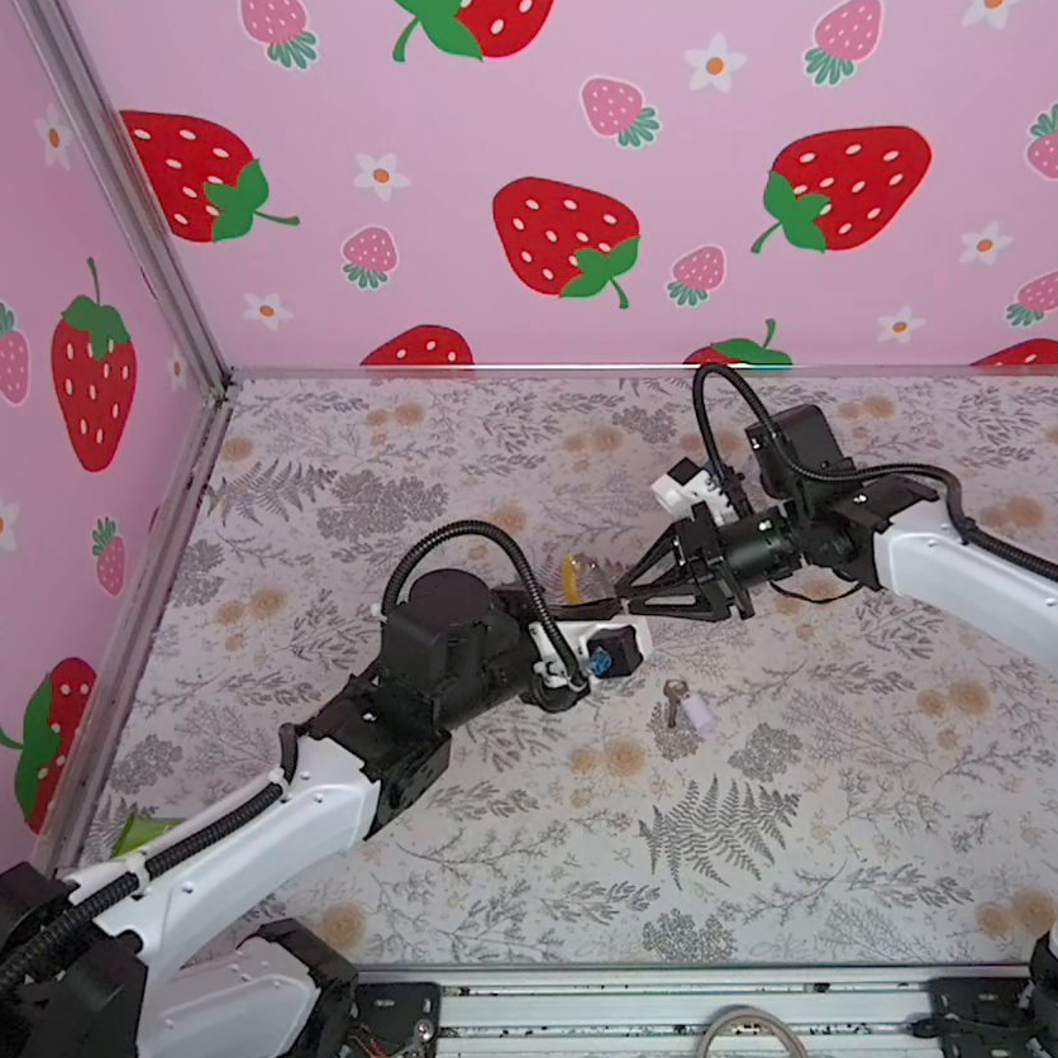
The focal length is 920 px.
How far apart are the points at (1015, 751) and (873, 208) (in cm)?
61.9
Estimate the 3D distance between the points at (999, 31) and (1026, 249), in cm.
29.5
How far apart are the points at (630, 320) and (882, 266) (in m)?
0.324
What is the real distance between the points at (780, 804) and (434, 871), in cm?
32.8
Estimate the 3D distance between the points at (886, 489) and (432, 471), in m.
0.620
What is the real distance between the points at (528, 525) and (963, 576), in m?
0.585
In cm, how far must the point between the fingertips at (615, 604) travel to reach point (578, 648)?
13.6
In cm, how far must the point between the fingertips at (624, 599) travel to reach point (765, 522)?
14.1
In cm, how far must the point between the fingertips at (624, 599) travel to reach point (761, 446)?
18.0
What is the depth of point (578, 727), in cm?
93.1
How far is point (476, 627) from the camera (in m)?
0.632
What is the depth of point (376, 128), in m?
1.009
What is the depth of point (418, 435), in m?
1.174
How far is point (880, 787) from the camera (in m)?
0.887
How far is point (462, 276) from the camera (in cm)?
117.3
